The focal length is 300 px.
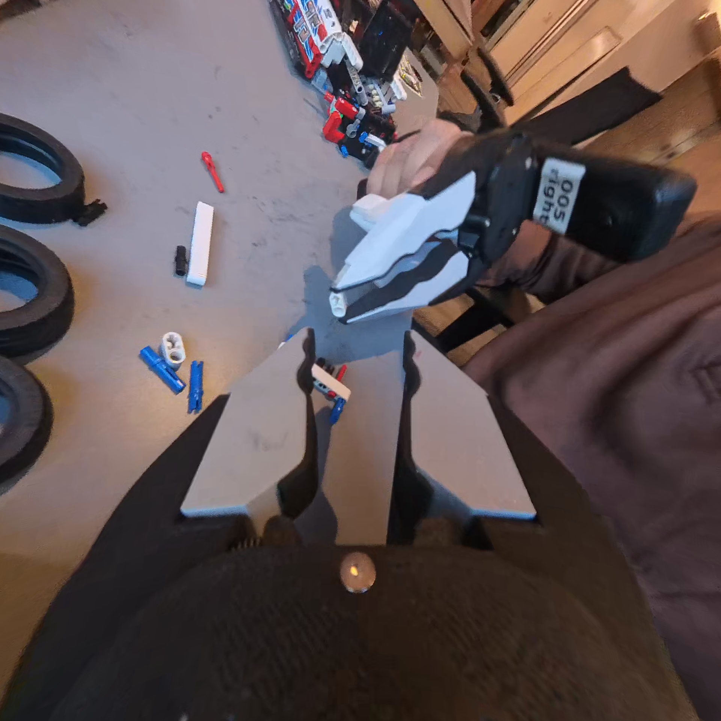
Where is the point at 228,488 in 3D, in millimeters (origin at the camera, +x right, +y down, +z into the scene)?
(-29, 28, 67)

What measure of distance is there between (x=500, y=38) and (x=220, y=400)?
701.4cm

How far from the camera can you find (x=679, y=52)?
3.772m

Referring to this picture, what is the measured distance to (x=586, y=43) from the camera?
13.613 ft

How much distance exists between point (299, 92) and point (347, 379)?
0.975 feet

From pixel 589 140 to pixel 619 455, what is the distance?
586.0 cm

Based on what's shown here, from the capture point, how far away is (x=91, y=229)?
14.3 centimetres

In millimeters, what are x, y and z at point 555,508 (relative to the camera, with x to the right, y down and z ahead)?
(41, 31, 63)

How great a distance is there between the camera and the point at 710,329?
0.231 metres

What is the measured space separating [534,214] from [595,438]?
0.617ft

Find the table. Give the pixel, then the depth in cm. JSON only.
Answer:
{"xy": [117, 97], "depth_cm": 17.5}

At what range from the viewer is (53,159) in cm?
13.5

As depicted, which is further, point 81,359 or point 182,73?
point 182,73

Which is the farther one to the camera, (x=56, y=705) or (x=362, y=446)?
(x=362, y=446)

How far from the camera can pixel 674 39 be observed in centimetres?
368.6

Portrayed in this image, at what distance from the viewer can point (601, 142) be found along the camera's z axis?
4254mm

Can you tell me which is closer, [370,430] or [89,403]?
[89,403]

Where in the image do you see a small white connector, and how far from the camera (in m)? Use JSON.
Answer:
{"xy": [338, 303], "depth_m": 0.167}

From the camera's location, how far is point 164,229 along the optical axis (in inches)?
6.51
